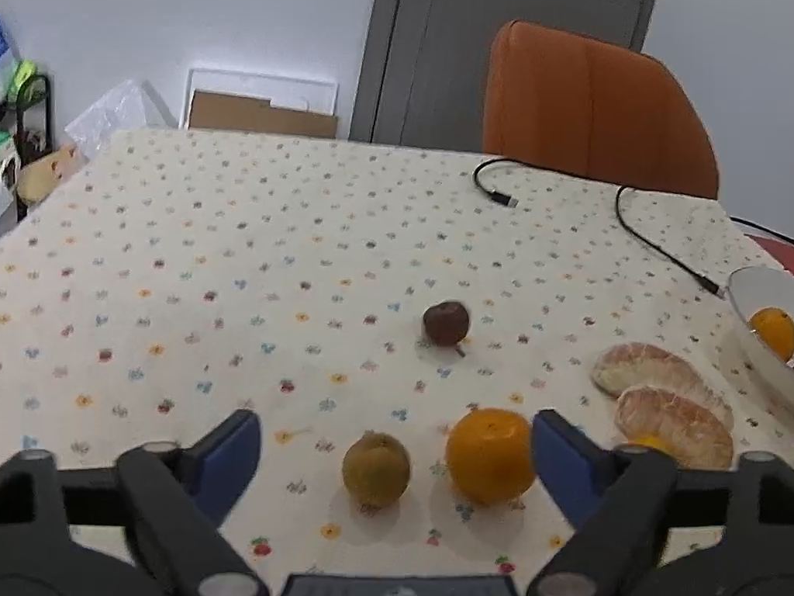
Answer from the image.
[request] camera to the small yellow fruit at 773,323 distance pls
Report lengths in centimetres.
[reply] 32.6 cm
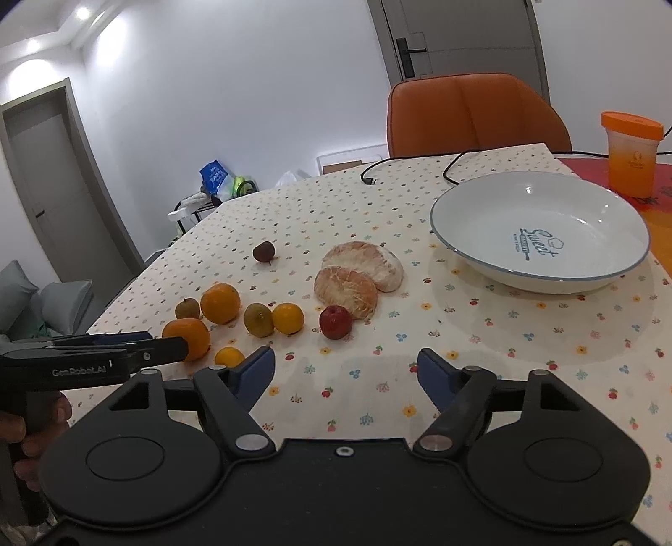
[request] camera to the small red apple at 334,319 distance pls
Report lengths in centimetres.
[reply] 21.8 cm
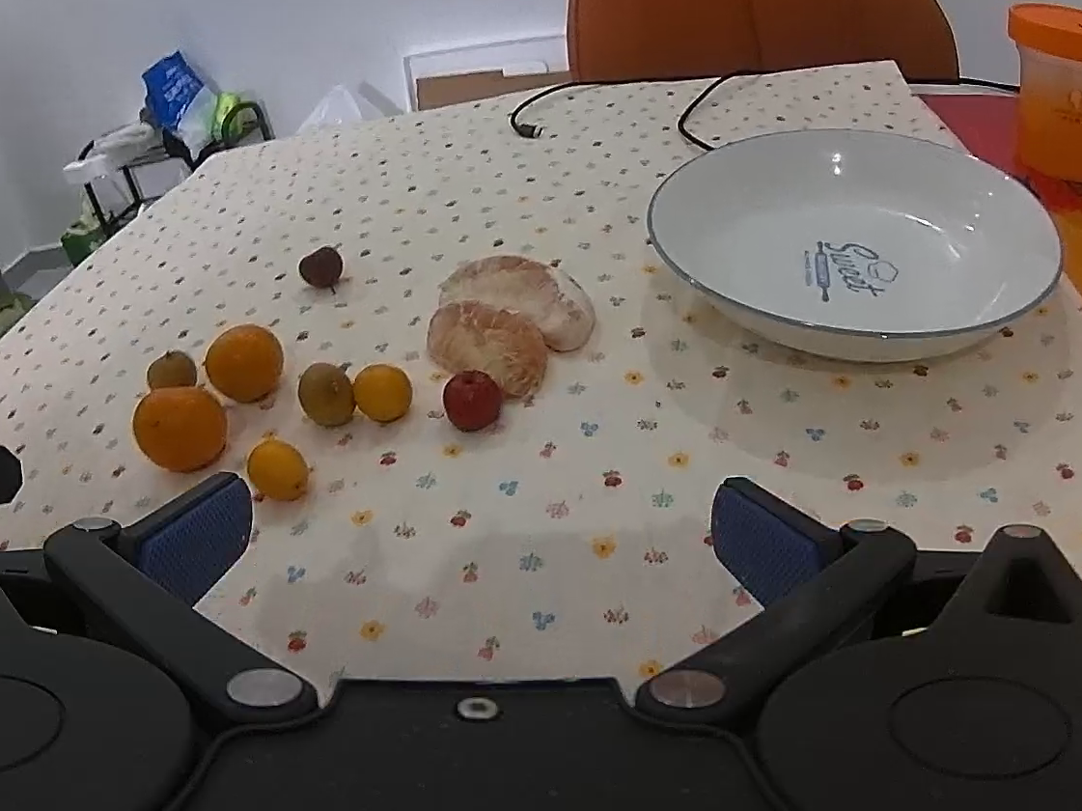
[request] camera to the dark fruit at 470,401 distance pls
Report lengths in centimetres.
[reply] 28.2 cm
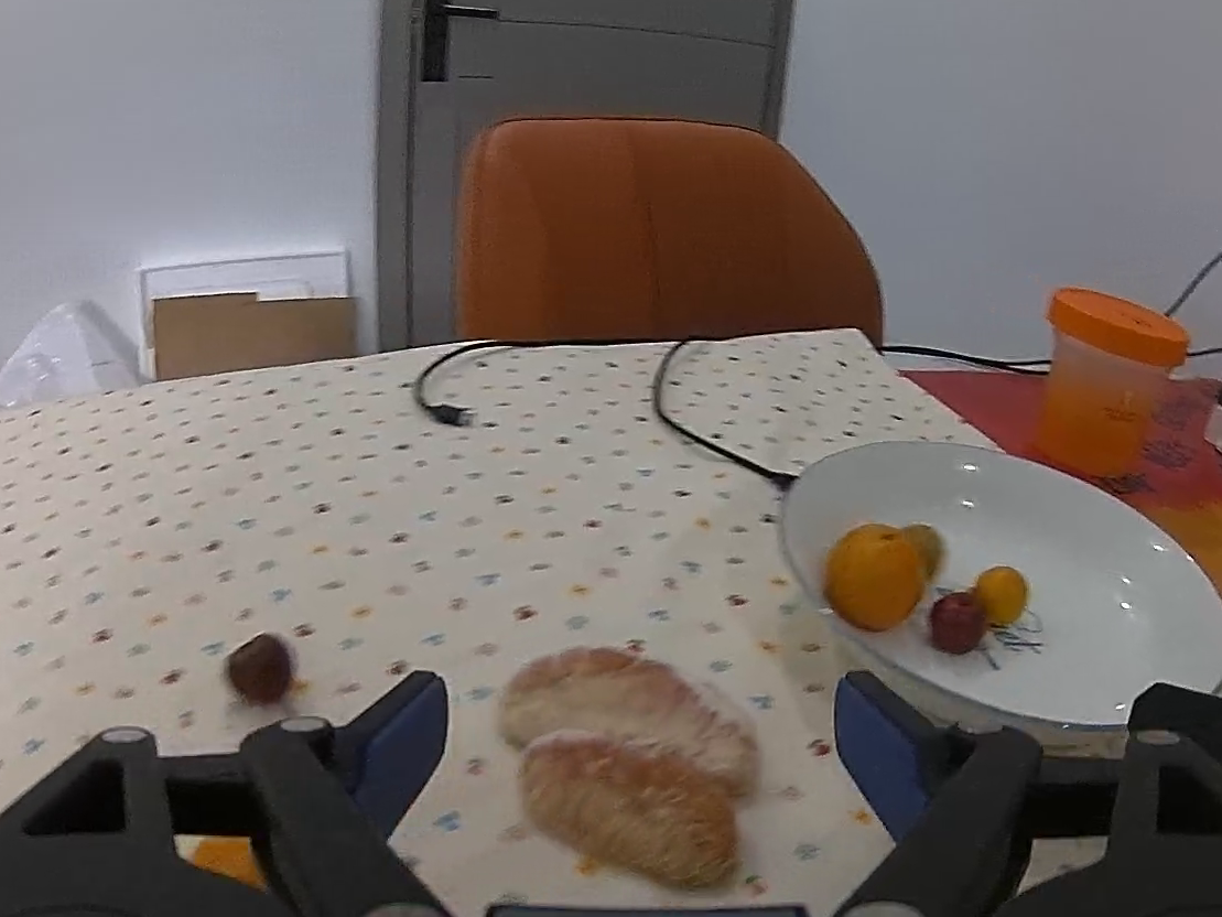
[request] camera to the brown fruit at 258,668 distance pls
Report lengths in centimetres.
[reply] 25.0 cm
